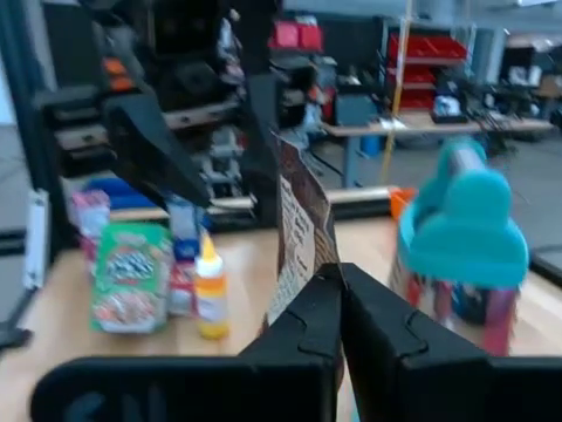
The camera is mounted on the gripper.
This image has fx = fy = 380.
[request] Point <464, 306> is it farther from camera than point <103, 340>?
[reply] No
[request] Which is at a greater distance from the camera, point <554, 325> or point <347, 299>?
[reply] Point <554, 325>
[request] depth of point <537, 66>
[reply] 176.8 inches
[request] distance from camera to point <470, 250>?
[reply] 8.7 inches
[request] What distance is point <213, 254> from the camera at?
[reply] 16.5 inches
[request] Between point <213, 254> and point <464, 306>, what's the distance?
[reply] 10.4 inches
